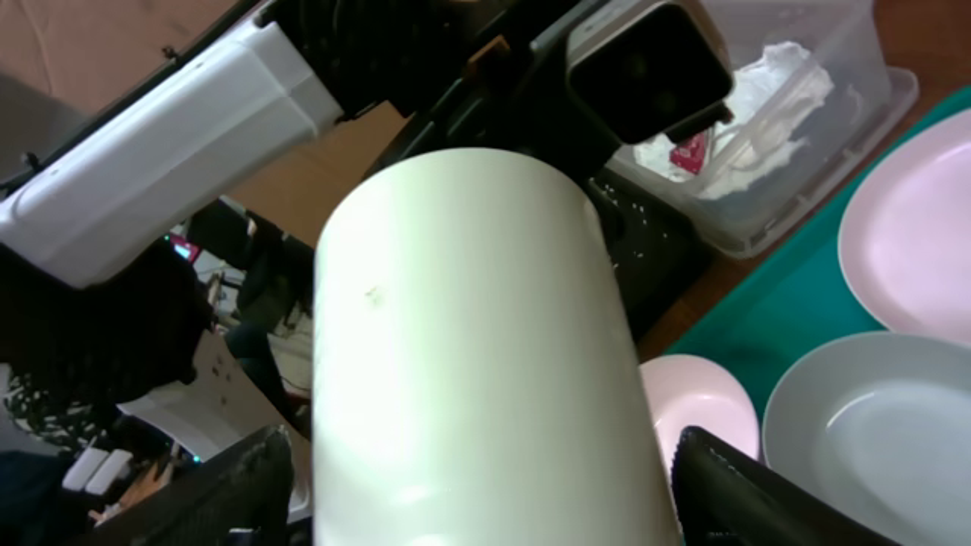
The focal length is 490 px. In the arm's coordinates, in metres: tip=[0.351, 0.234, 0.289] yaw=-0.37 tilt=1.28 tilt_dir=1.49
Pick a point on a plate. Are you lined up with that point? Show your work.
Plate: pixel (905, 228)
Going straight down, the gripper lands at: (479, 451)
Gap right in the image: about 0.117 m
Gap up in the image: about 0.205 m
Image right, in the arm's axes = (cos(yaw), sin(yaw)) = (cos(-0.37), sin(-0.37)) = (0.932, -0.362)
Image up, in the arm's axes = (-sin(yaw), cos(yaw)) = (0.362, 0.932)
Move = gap right * image right + gap up * image up = 0.117 * (0.932, -0.362) + 0.205 * (0.362, 0.932) = (0.183, 0.149) m
Target = tip + move = (0.351, 0.234) + (0.183, 0.149) = (0.534, 0.383) m
Distance to move = sqrt(0.183^2 + 0.149^2) = 0.236 m
Lined up (within 0.02 m)? 0.236 >= 0.02, so no
